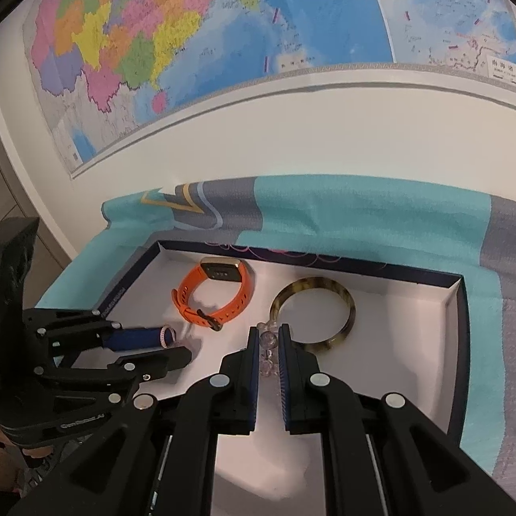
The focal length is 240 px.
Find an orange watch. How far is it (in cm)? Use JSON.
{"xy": [217, 268], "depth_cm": 21.0}
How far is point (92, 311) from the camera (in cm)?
16.2
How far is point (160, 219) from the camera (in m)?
0.384
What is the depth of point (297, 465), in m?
0.104
